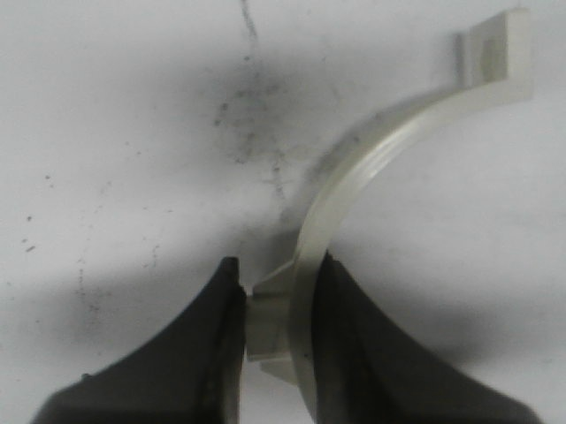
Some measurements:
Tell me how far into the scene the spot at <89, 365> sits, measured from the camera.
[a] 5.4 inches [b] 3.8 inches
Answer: a
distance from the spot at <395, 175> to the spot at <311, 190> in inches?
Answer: 1.0 inches.
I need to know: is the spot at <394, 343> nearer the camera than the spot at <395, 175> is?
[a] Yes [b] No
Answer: a
